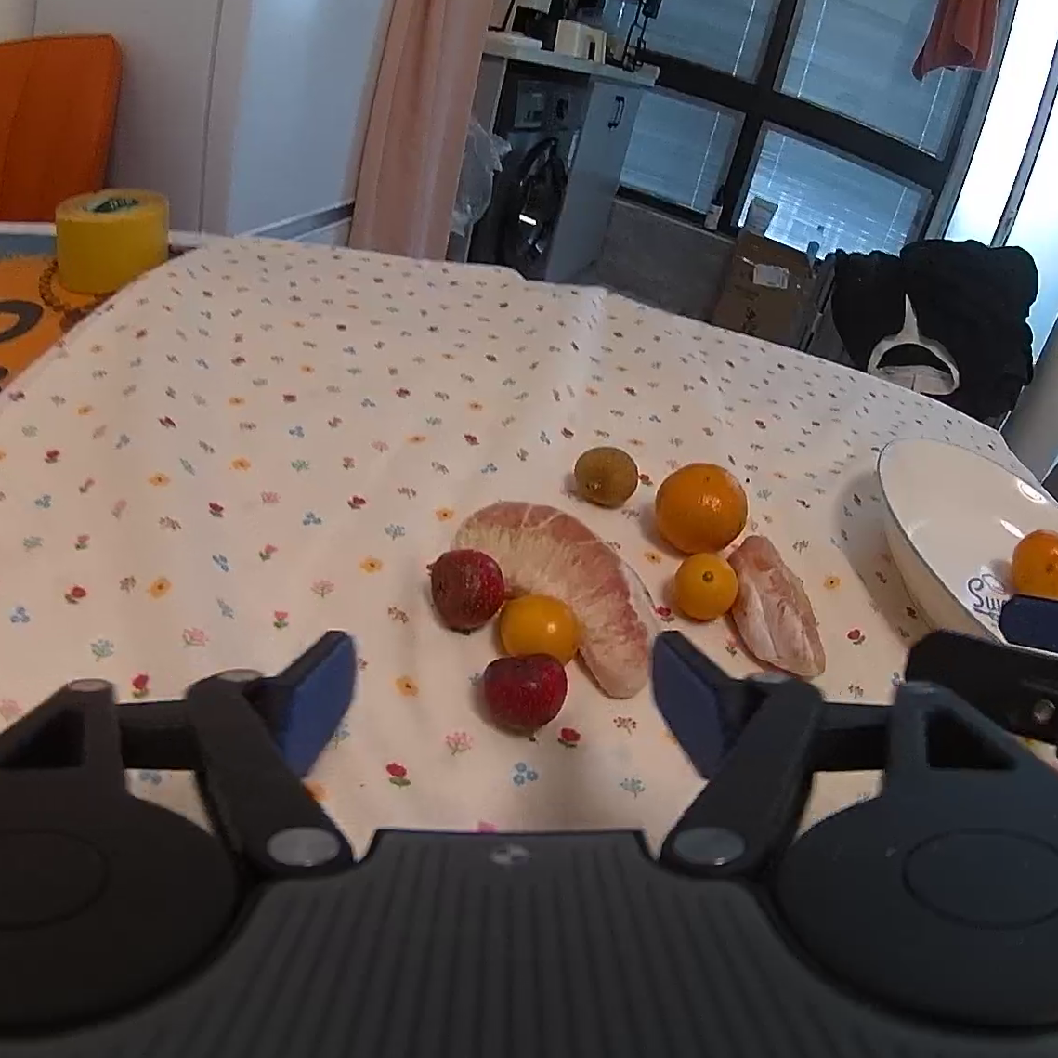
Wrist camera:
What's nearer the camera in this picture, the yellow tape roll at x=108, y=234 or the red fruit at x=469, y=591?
the red fruit

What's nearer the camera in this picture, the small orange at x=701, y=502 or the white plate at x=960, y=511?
the small orange

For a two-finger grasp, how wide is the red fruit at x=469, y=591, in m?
0.024 metres

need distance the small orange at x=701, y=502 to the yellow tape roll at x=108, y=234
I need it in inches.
14.9 inches

